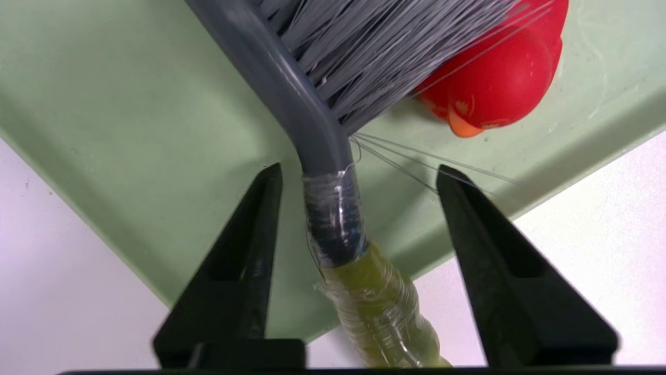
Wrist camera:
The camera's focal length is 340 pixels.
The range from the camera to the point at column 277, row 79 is 3.5 in.
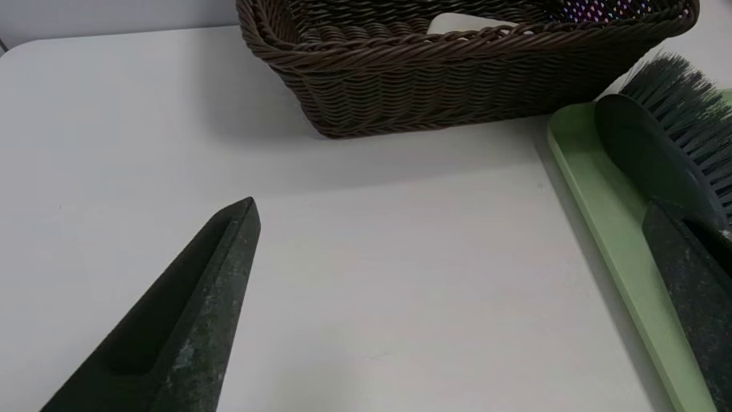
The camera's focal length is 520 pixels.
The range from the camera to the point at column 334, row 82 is 12.6 in.
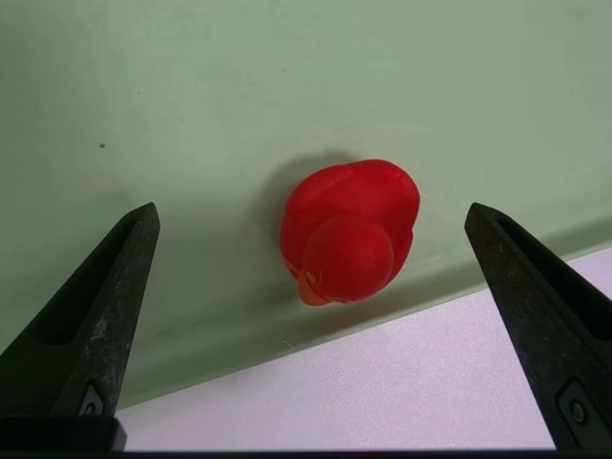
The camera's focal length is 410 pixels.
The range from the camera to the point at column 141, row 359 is 5.8 in.
